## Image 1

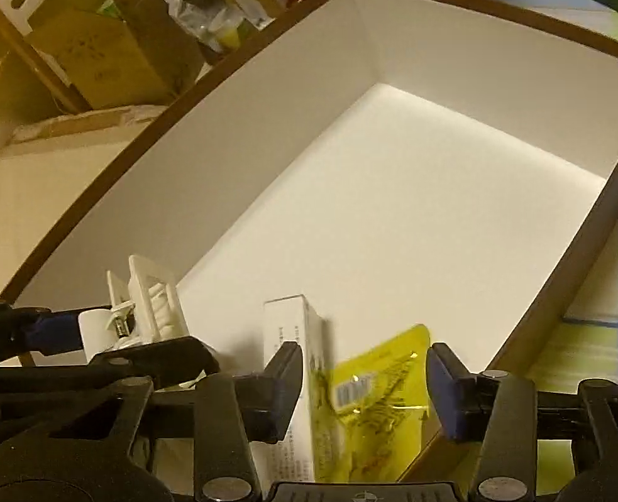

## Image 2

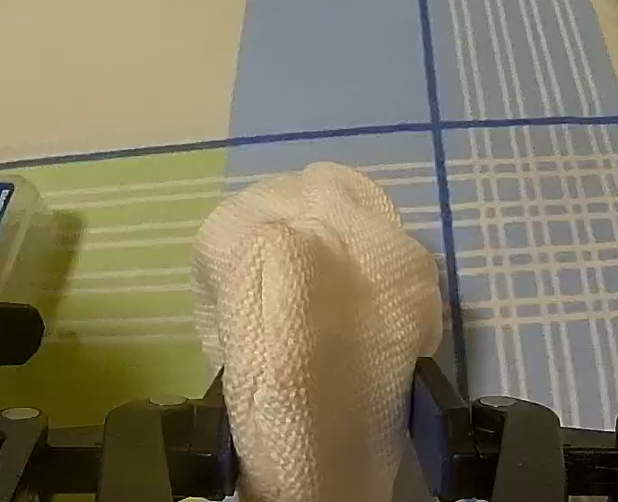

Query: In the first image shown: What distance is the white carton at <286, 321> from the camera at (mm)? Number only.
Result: 269
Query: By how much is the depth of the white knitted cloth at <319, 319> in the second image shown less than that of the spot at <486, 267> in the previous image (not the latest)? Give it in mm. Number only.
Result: 179
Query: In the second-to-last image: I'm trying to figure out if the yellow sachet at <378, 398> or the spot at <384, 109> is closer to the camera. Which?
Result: yellow sachet at <378, 398>
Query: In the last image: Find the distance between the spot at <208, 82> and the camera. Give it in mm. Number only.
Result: 258
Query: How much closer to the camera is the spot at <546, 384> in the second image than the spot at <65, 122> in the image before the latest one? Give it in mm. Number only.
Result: 980
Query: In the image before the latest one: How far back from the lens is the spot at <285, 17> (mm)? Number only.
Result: 308
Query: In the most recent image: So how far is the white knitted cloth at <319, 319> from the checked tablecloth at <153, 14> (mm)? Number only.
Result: 222
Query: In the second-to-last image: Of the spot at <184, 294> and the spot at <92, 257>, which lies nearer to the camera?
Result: spot at <92, 257>
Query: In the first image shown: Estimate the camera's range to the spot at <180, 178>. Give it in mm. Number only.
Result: 318
